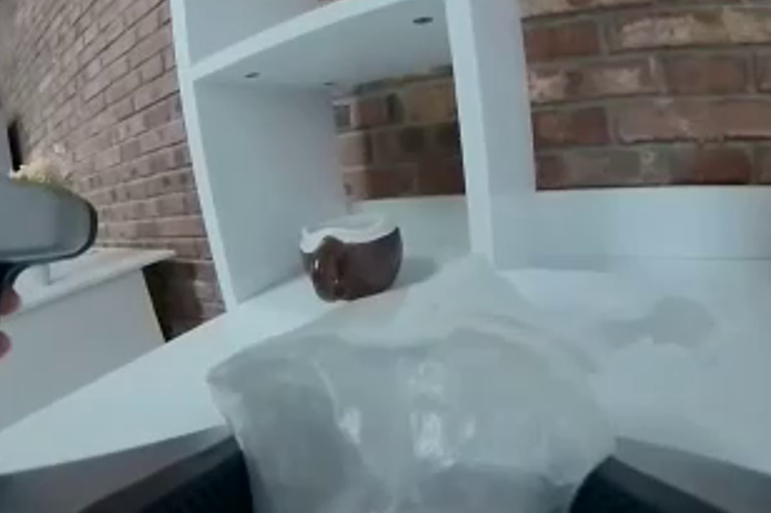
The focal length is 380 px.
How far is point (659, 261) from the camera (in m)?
0.37
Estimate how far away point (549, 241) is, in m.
0.44
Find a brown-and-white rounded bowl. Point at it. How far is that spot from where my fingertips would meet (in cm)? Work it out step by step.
Where the fingertips would meet: pixel (382, 423), depth ≈ 10.7 cm
Brown-and-white rounded bowl: pixel (356, 261), depth ≈ 32.4 cm
Forward = object depth − fingertip depth = 32.4 − 10.7 = 21.7 cm
Right of the fingertips ≈ -3.5 cm
Down from the fingertips ≈ -3.9 cm
Total distance = √(forward² + right² + down²) = √(21.7² + (-3.5)² + (-3.9)²) = 22.3 cm
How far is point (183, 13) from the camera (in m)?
0.30
